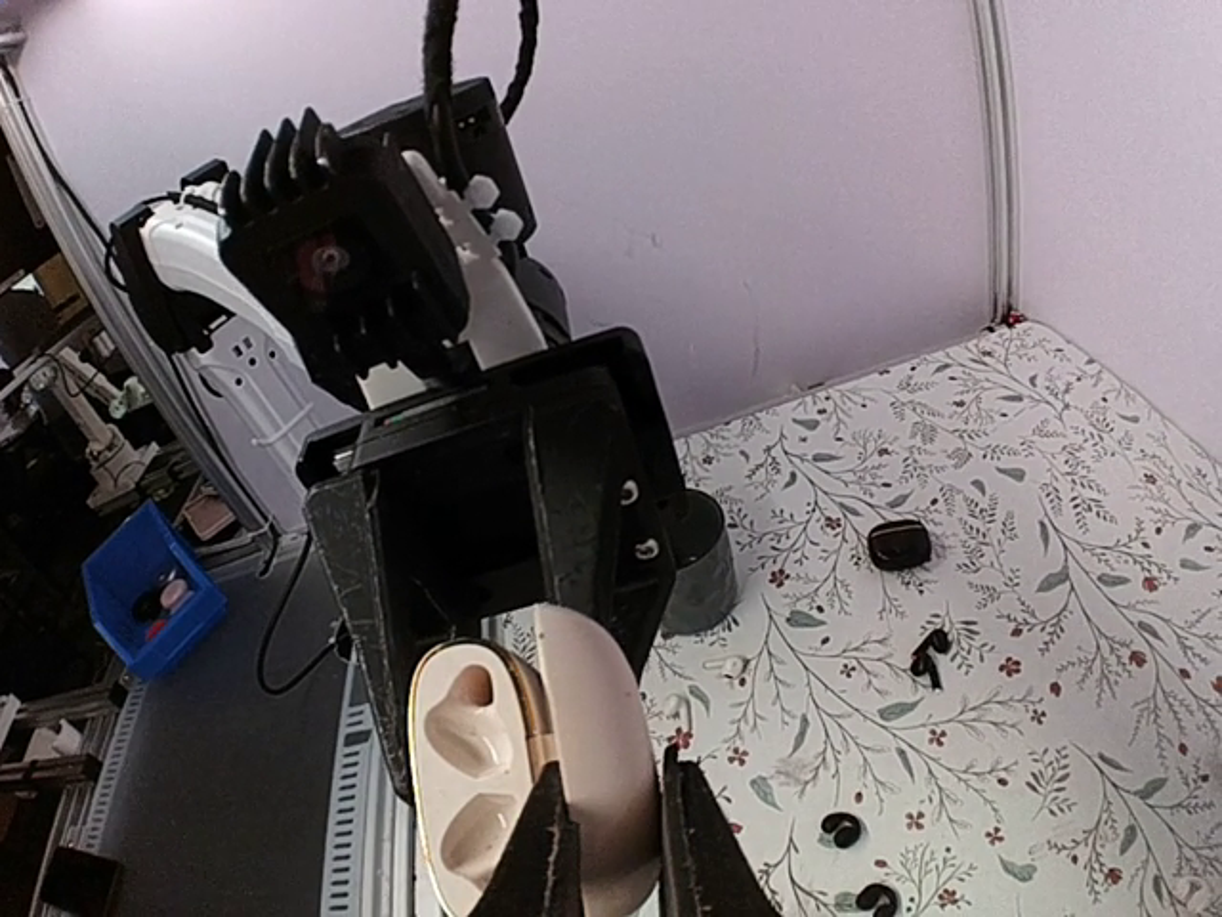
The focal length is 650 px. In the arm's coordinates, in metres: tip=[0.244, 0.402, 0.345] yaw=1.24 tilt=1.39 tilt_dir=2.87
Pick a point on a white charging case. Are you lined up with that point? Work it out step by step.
White charging case: pixel (489, 717)
Spot straight below the gripper: (621, 788)
Offset right in the picture ~ -0.021 m
Offset up in the picture ~ 0.011 m
Picture right, in the arm's axes = (cos(yaw), sin(yaw)) = (cos(1.24), sin(1.24)) = (0.325, 0.946)
Picture up, in the arm's axes = (-sin(yaw), cos(yaw)) = (-0.946, 0.325)
Move = offset right * picture right + offset up * picture up = -0.021 * (0.325, 0.946) + 0.011 * (-0.946, 0.325) = (-0.017, -0.016) m
New position = tip + move = (0.244, 0.402) + (-0.017, -0.016) = (0.227, 0.386) m
Distance to move = sqrt((-0.017)**2 + (-0.016)**2) = 0.023 m
Lined up (within 0.02 m)? 0.023 >= 0.02, so no
